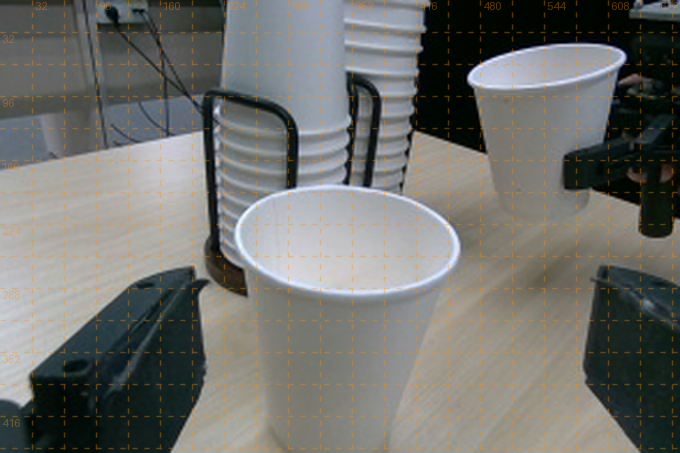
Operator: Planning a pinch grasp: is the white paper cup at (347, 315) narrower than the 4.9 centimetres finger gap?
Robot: no
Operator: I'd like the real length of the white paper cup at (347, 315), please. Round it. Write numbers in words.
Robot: twelve centimetres
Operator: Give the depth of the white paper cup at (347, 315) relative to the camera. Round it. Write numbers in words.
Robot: seventeen centimetres
